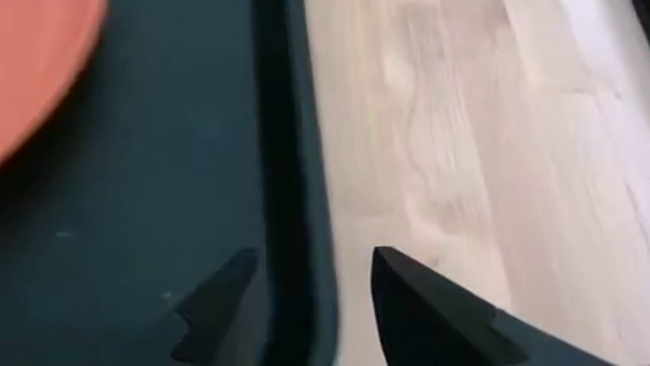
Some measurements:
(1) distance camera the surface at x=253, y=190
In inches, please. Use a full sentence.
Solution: The picture puts the surface at x=253, y=190 at a depth of 8 inches.
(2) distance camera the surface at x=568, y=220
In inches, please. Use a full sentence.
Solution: The picture puts the surface at x=568, y=220 at a depth of 10 inches.
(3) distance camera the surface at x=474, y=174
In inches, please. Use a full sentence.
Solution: The picture puts the surface at x=474, y=174 at a depth of 10 inches.
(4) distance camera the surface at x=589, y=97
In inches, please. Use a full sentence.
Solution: The picture puts the surface at x=589, y=97 at a depth of 12 inches.
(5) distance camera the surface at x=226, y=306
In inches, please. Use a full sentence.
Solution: The picture puts the surface at x=226, y=306 at a depth of 3 inches.
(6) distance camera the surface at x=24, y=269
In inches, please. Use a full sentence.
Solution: The picture puts the surface at x=24, y=269 at a depth of 6 inches.
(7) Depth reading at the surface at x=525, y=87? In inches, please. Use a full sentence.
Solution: The camera sees the surface at x=525, y=87 at a depth of 11 inches.
